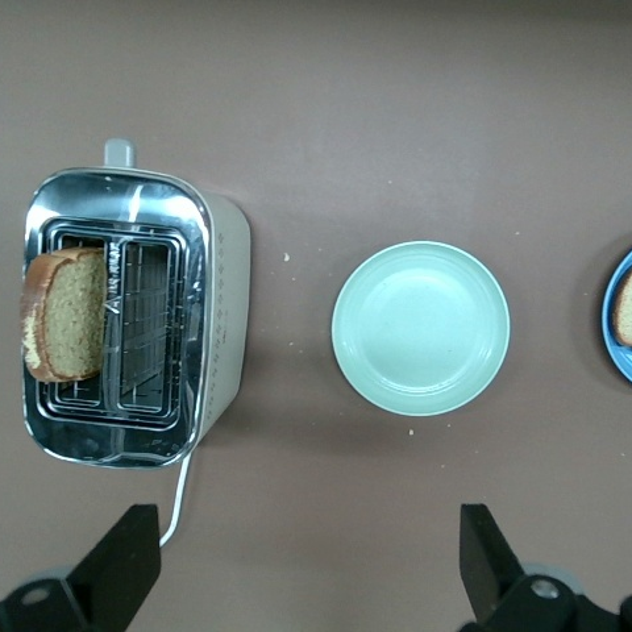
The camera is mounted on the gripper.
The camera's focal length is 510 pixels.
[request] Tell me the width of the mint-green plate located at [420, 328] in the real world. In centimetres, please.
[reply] approximately 19.8 centimetres
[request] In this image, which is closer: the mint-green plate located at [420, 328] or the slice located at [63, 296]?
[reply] the slice
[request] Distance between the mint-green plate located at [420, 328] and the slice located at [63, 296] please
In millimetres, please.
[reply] approximately 363 millimetres
